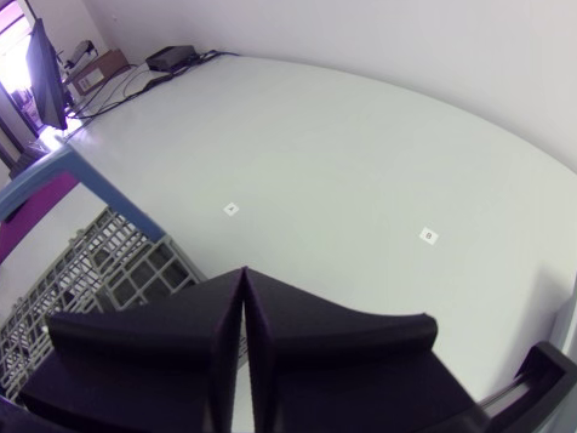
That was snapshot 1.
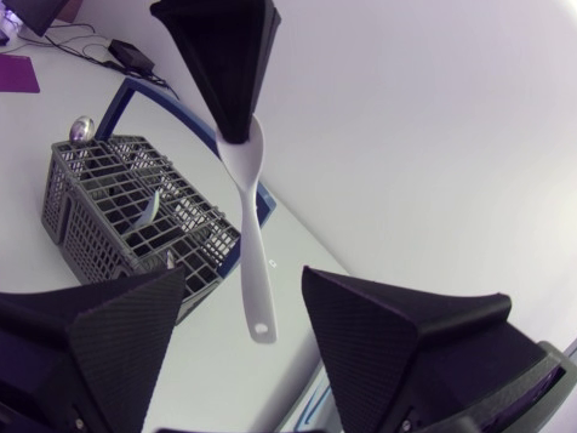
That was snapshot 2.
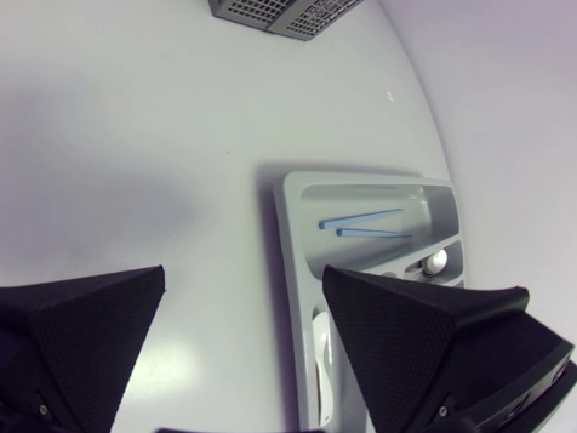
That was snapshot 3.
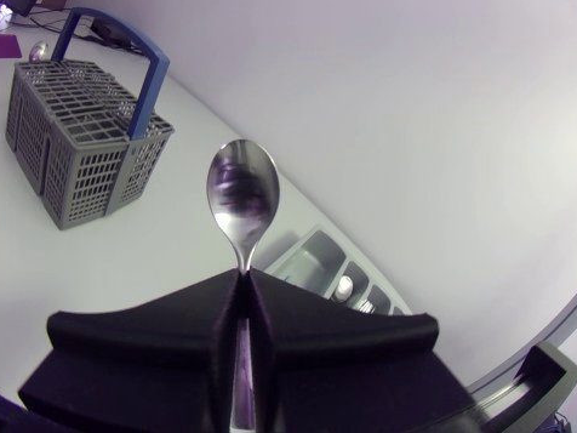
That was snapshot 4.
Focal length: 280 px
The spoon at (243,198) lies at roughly 10.0 centimeters from the camera.
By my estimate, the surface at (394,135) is 64.4 centimeters from the camera.
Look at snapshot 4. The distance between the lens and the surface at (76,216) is 23.9 centimeters.
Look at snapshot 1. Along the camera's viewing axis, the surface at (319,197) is 32.3 centimeters out.
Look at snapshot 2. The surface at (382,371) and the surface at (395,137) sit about 71.4 centimeters from each other.
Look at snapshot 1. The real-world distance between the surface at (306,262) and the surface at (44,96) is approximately 96.2 centimeters.
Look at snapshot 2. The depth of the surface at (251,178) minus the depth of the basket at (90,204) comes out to -5.5 centimeters.
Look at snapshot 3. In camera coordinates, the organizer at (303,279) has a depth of 18.9 centimeters.
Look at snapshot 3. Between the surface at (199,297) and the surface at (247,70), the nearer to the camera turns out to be the surface at (199,297).
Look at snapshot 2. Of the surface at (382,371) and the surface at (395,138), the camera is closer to the surface at (382,371).
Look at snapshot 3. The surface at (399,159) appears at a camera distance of 40.2 centimeters.
